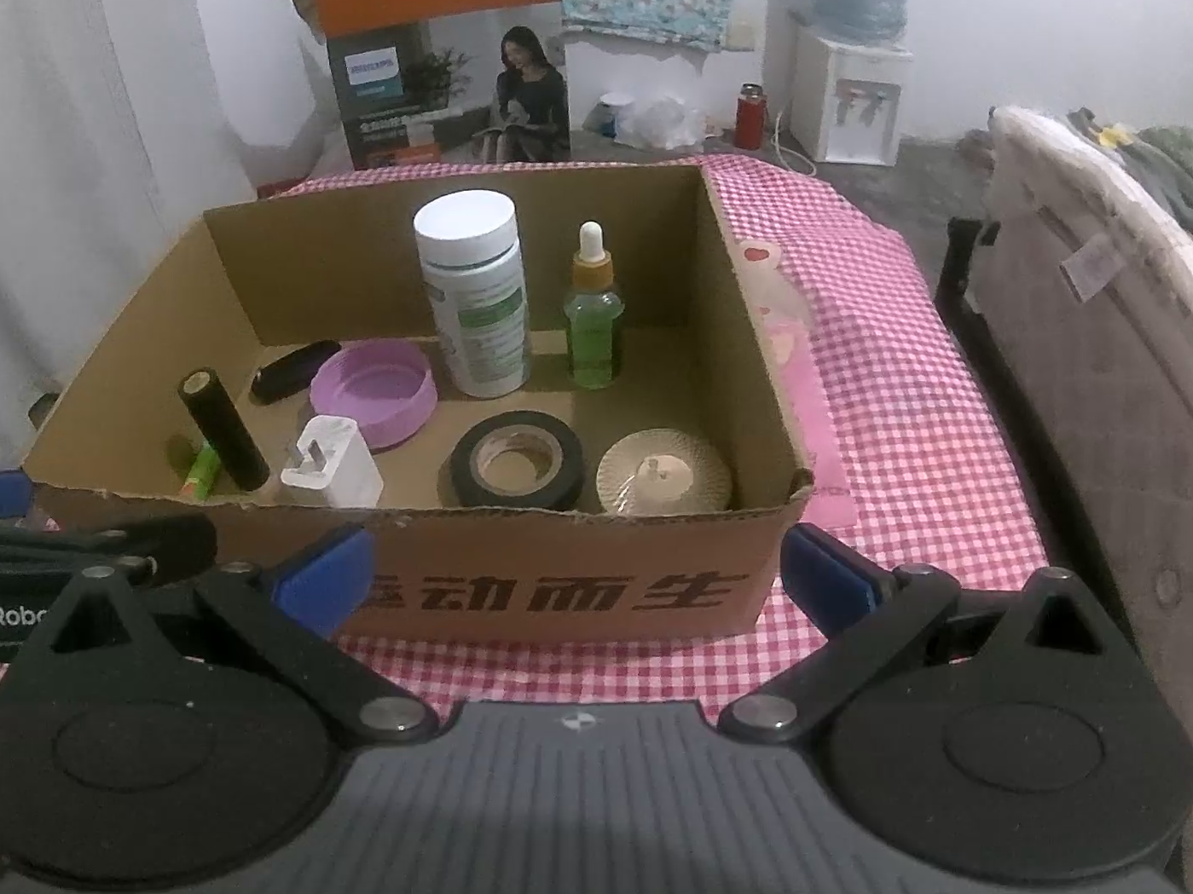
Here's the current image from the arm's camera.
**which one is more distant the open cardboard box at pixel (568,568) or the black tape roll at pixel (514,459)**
the black tape roll

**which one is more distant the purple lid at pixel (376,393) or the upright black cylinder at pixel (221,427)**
the purple lid

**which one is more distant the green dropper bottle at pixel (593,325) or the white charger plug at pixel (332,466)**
the green dropper bottle

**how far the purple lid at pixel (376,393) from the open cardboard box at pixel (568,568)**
20.6 cm

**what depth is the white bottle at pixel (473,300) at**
31.1 cm

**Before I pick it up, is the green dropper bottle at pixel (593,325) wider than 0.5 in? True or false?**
true

